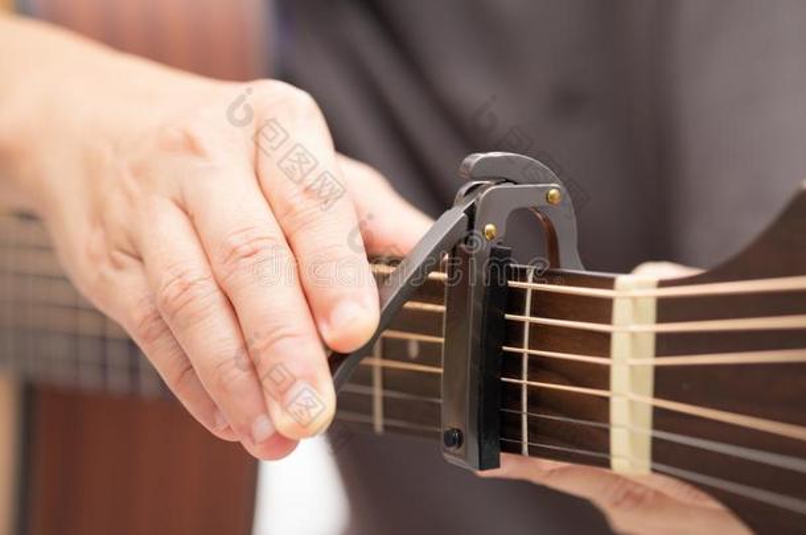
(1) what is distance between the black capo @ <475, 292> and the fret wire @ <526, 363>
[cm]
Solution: Looks like 2.2 cm.
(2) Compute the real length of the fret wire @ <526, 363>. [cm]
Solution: Approximately 4.4 cm.
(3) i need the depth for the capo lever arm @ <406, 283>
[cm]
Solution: About 33.3 cm from the camera.
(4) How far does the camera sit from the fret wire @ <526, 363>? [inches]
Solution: Estimated at 13.8 in.
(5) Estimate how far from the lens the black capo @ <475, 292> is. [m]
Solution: Roughly 0.345 m from the viewpoint.
